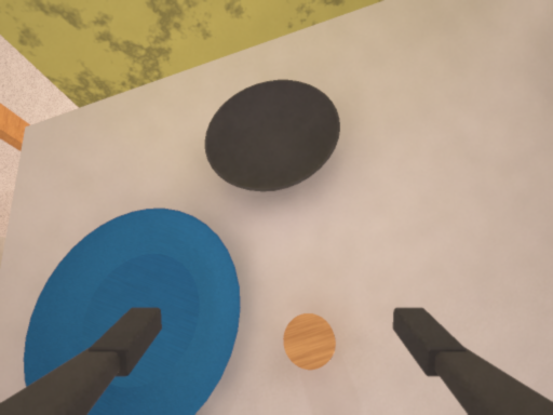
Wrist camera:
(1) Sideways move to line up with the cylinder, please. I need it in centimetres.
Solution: right 2.5
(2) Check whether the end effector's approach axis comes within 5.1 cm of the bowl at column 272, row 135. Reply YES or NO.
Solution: NO.
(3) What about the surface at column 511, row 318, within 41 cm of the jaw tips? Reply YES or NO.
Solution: YES.
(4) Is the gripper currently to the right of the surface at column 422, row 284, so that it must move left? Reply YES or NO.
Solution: NO.
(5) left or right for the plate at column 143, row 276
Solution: left
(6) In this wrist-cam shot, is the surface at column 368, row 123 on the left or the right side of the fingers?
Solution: right
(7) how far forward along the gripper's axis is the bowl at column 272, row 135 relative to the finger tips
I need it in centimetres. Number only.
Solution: 28.3
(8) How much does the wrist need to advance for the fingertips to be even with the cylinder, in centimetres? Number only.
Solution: 11.3
